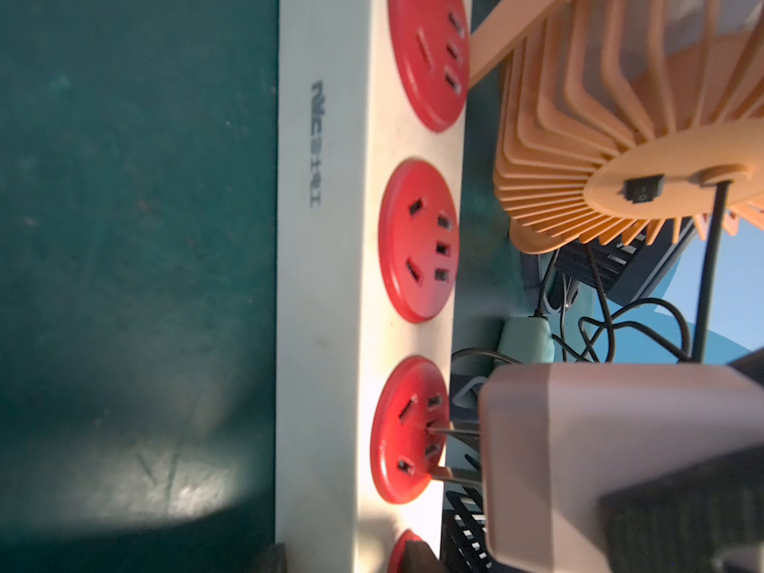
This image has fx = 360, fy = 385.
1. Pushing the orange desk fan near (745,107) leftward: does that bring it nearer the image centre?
Yes
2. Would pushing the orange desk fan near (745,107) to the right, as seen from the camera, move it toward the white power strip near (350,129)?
No
